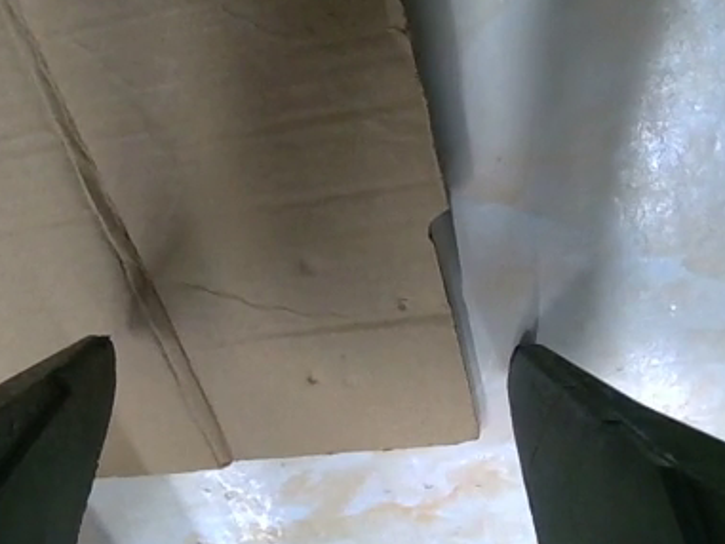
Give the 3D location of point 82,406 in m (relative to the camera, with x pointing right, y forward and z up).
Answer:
(-0.050, 0.130, -0.024)

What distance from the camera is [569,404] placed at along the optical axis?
0.117 m

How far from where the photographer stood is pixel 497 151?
0.129m

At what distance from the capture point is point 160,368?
16.5 centimetres

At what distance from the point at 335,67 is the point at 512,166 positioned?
0.114ft

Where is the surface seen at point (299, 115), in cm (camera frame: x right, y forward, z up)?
(-1.1, 12.8, 2.7)

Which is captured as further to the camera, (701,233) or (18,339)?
(18,339)

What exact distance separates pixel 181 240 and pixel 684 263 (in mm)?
94

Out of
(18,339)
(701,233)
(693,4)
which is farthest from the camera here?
(18,339)

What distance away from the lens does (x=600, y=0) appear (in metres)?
0.114

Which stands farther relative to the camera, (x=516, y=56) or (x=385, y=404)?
(x=385, y=404)

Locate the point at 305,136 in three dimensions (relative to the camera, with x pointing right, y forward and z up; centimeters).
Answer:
(-1.0, 13.0, 2.4)

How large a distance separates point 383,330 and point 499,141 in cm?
4.6

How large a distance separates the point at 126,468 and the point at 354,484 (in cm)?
5.8

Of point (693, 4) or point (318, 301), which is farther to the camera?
point (318, 301)

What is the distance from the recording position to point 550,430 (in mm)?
127

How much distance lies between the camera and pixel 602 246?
138 millimetres

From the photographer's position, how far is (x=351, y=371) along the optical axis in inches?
6.30

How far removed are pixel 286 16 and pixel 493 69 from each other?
0.113 ft

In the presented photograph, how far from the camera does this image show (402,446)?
0.171 metres

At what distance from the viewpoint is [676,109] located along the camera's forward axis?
0.122 m

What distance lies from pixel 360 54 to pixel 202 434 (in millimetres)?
99

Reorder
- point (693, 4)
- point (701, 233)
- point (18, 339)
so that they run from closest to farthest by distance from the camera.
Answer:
point (693, 4)
point (701, 233)
point (18, 339)
